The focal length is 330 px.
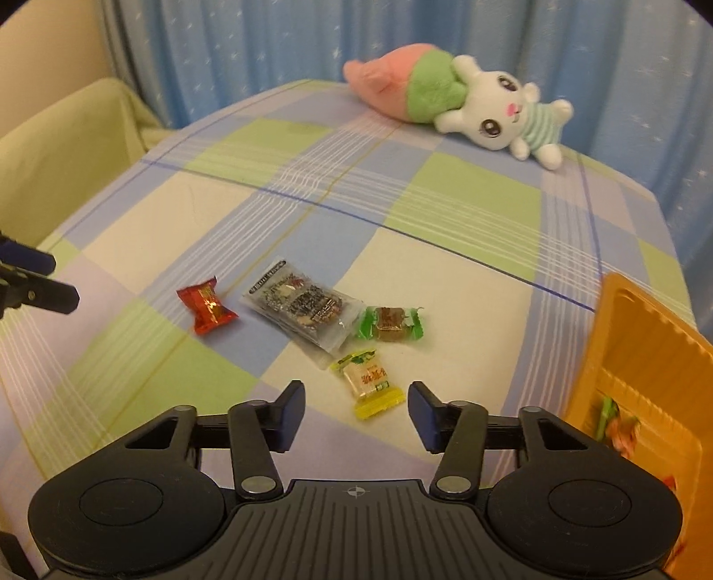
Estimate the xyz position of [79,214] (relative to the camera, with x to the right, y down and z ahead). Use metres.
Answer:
(-0.392, -0.135, 0.341)

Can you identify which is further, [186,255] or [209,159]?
[209,159]

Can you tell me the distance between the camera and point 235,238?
0.960 ft

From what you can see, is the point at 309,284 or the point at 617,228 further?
the point at 617,228

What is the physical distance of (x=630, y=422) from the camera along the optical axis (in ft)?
0.528

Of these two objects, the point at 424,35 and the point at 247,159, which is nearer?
the point at 247,159

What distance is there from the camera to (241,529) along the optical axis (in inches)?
1.72

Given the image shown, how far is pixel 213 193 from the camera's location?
13.40 inches

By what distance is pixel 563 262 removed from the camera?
275 mm

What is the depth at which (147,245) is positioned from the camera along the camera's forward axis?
11.46 inches

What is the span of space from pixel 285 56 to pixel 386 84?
0.504 m

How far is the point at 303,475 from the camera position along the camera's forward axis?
17.1 cm

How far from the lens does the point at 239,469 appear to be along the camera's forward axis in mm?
61

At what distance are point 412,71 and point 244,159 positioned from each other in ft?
0.841

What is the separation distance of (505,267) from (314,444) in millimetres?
210

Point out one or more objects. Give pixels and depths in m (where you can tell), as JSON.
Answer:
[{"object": "red candy", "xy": [206, 310], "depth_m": 0.224}, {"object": "checked tablecloth", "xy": [445, 250], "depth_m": 0.281}, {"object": "yellow-wrapped candy", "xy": [367, 382], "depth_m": 0.196}, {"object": "green-wrapped sweet", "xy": [388, 325], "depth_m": 0.219}, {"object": "clear-and-grey packet", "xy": [299, 310]}, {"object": "orange tray", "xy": [641, 366]}]

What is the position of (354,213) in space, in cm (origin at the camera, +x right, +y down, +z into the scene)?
(-0.1, -9.2, 31.1)

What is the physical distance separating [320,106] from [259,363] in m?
0.486
